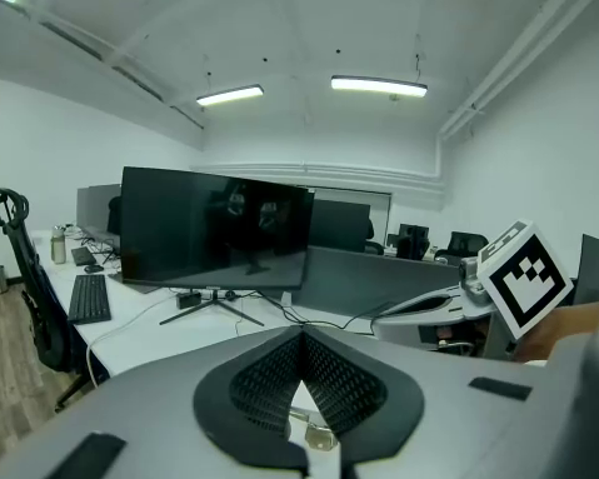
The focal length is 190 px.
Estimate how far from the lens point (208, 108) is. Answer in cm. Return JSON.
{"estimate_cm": 332.8}
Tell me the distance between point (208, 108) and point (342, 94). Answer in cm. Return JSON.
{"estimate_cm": 281.1}
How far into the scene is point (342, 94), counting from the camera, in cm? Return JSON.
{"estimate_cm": 262.2}
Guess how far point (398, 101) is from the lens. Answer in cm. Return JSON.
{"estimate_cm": 250.6}
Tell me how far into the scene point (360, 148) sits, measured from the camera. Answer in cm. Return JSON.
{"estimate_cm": 313.7}
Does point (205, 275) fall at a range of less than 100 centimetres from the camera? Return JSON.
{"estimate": true}
